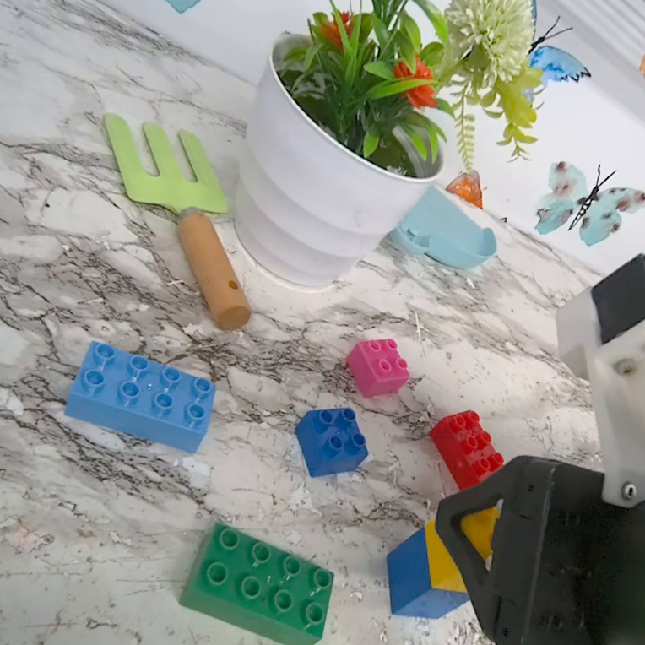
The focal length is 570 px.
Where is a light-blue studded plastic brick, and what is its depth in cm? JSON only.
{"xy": [138, 396], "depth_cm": 27.3}
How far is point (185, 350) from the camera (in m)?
0.333
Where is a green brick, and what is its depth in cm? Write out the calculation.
Pixel: (256, 586)
Edges: (195, 561), (327, 615)
Apparent size = √((327 − 195)² + (615 − 561)²) = 143 px
Actual size ≈ 6.4 cm
Distance = focal length × actual size / apparent size = 570 × 6.4 / 143 = 25.5 cm
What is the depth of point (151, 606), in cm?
24.7
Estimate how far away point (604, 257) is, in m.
0.793
